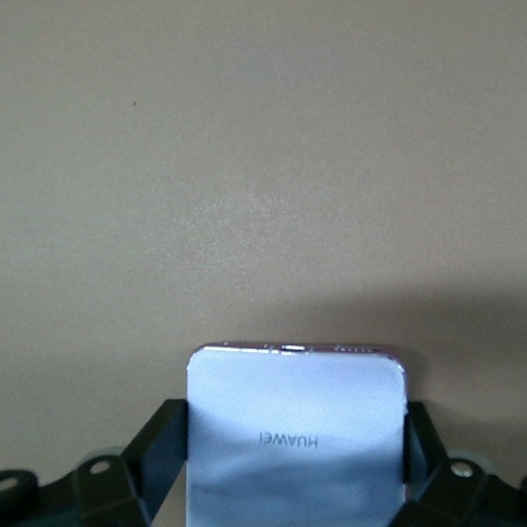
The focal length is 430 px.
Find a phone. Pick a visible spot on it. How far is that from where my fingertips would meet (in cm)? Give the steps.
Where the fingertips would meet: pixel (298, 418), depth ≈ 16.4 cm
Phone: pixel (295, 426), depth ≈ 14.2 cm
Ahead = object depth - fingertip depth = 14.2 - 16.4 = -2.2 cm
Right of the fingertips ≈ 0.1 cm
Down from the fingertips ≈ -0.5 cm
Total distance = √(ahead² + right² + down²) = √((-2.2)² + 0.1² + (-0.5)²) = 2.3 cm
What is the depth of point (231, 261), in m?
0.163
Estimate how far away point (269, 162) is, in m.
0.162
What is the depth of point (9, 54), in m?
0.178
